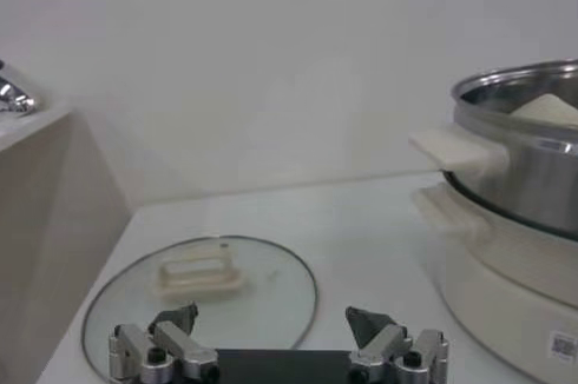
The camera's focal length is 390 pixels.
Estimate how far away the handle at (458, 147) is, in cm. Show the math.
Real span: about 7.6 cm
Edges: (410, 142), (507, 154)
Span in the image = sqrt((507 - 410)^2 + (154 - 142)^2) = 98 px
Depth = focal length * real span / span in the image = 390 * 7.6 / 98 = 30.2 cm
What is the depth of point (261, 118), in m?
0.668
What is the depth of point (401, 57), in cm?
62.0
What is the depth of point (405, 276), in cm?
46.9
